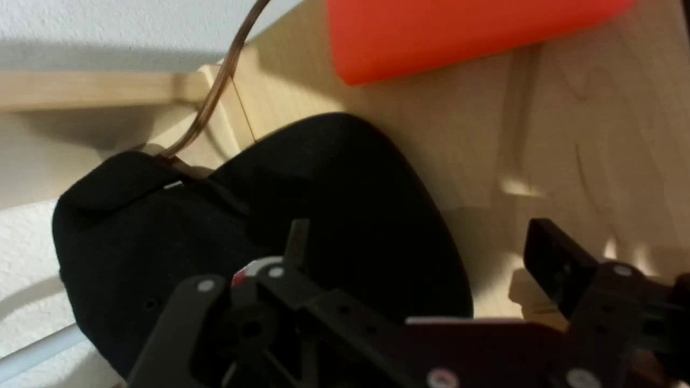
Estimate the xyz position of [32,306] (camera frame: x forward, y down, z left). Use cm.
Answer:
(34.4, 9.7, 27.4)

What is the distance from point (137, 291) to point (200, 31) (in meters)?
0.473

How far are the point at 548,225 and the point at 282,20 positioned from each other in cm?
17.4

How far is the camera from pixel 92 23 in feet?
1.482

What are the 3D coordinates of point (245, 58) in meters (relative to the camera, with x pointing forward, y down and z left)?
(0.245, -0.084, 0.063)

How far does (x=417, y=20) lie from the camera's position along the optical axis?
146mm

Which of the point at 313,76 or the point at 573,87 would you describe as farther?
the point at 313,76

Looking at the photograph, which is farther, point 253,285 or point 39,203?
point 39,203

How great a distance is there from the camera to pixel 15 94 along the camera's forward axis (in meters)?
0.161

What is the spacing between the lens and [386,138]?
206mm

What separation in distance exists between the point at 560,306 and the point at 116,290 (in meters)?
0.212

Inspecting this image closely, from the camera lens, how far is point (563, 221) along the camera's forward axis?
170 millimetres

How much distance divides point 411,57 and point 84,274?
8.06 inches

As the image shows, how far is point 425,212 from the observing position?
198 mm

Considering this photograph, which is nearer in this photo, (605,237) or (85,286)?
(605,237)

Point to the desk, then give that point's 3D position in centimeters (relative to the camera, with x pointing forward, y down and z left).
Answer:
(582, 124), at (15.8, -2.8, -9.4)

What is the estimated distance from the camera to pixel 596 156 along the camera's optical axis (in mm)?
158

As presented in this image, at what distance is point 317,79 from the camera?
0.726ft
